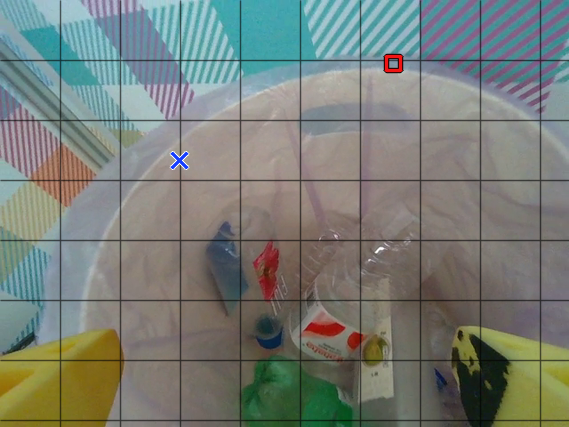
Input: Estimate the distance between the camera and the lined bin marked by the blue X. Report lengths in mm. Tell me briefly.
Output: Depth: 262 millimetres.
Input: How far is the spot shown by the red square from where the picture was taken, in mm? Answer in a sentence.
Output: It's about 229 millimetres away.
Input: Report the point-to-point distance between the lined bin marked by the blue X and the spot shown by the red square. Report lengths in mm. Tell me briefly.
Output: Looks like 165 millimetres.
